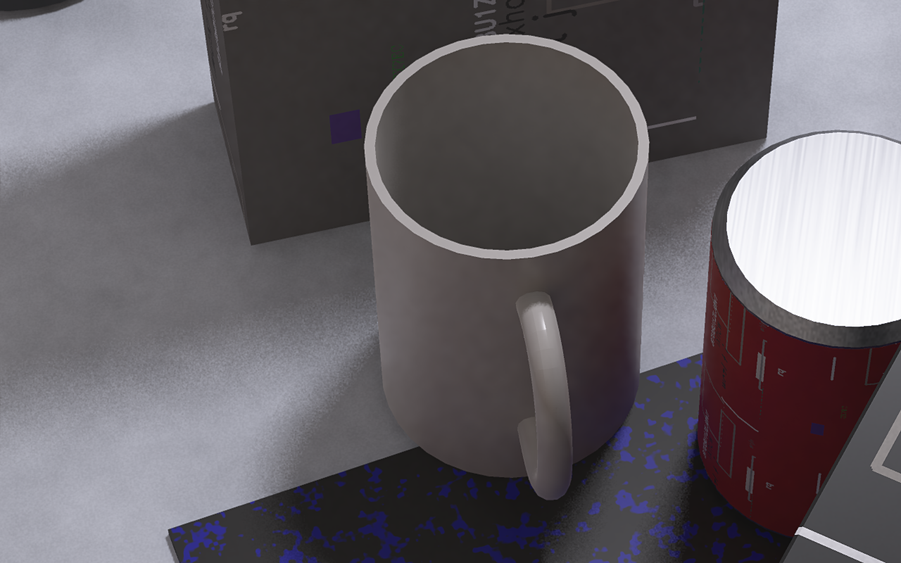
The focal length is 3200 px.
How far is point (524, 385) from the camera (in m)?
0.92
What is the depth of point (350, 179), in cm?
100.0
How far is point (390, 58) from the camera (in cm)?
95.7
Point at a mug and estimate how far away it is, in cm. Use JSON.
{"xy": [513, 314], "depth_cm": 89.1}
